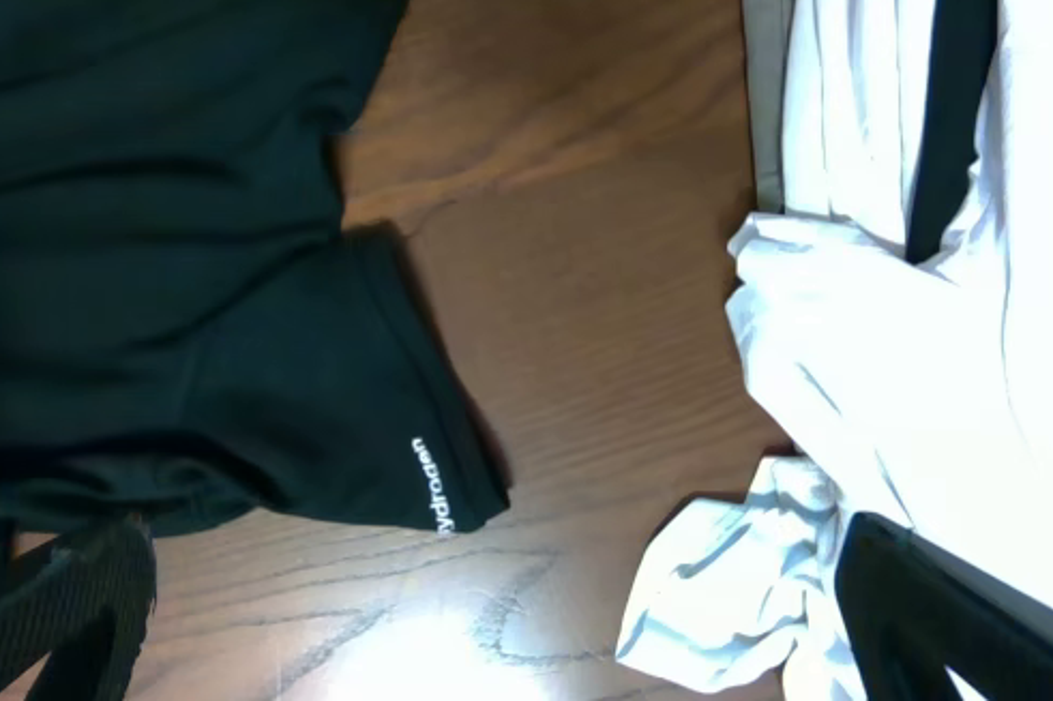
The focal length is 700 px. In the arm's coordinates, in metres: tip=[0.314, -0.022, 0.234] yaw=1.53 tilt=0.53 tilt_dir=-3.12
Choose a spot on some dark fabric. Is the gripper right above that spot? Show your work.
Dark fabric: pixel (149, 350)
Where the gripper would land: (512, 433)
Error right in the image ≈ -0.182 m
Error up in the image ≈ 0.039 m
Image right, in the arm's axes = (cos(yaw), sin(yaw)) = (cos(1.53), sin(1.53)) = (0.041, 0.999)
Image up, in the arm's axes = (-sin(yaw), cos(yaw)) = (-0.999, 0.041)
Move = error right · image right + error up · image up = -0.182 · (0.041, 0.999) + 0.039 · (-0.999, 0.041) = (-0.046, -0.180) m
New position = tip + move = (0.314, -0.022) + (-0.046, -0.180) = (0.268, -0.202) m
Distance to move = √((-0.046)² + (-0.180)²) = 0.186 m
Lined up (within 0.02 m)? 0.186 ≥ 0.02, so no
